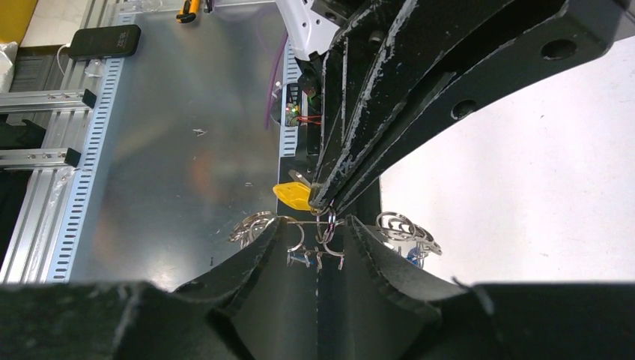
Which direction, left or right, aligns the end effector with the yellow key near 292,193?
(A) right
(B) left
B
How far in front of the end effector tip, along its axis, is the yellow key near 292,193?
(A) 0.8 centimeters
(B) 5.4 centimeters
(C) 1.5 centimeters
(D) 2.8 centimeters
D
